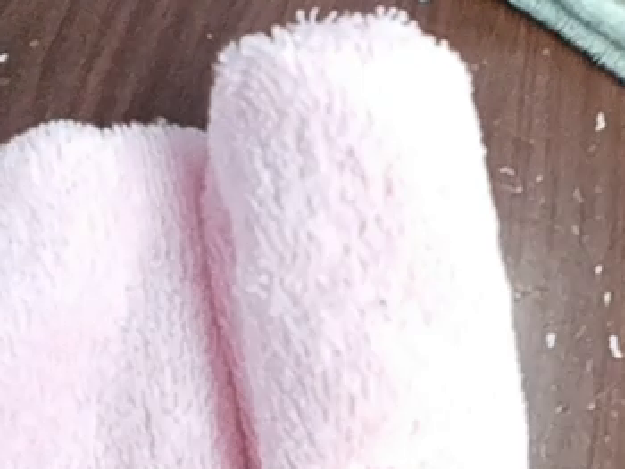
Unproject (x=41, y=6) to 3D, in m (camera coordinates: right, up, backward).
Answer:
(-0.066, 0.056, -0.130)

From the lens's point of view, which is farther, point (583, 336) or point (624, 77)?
point (624, 77)

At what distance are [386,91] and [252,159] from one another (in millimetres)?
22

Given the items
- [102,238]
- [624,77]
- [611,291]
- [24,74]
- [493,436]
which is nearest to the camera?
[493,436]

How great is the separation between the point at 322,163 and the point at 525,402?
8.0 cm

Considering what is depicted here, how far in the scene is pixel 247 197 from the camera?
0.087 meters

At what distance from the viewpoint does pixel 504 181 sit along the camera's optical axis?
0.478 feet

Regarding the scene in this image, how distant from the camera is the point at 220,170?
9.2 cm

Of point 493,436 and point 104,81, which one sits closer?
point 493,436

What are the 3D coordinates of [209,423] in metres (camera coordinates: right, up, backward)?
(-0.017, -0.030, -0.092)

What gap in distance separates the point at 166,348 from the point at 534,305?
87mm

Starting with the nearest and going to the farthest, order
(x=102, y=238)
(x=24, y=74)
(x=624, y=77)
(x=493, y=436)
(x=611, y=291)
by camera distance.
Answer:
(x=493, y=436)
(x=102, y=238)
(x=24, y=74)
(x=611, y=291)
(x=624, y=77)

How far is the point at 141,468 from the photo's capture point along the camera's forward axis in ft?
0.293

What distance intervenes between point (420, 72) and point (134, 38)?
0.250 feet

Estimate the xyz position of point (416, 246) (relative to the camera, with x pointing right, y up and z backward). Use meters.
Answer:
(0.014, -0.002, -0.081)

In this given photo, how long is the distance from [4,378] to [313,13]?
0.362 feet

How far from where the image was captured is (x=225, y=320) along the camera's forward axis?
3.68 inches

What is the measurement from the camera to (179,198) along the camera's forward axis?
0.104 meters

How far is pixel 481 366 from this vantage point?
0.079 metres

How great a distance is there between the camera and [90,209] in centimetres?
9.9

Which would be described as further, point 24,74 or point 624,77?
point 624,77

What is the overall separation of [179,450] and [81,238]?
1.52 inches

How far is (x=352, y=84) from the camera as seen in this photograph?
85 millimetres
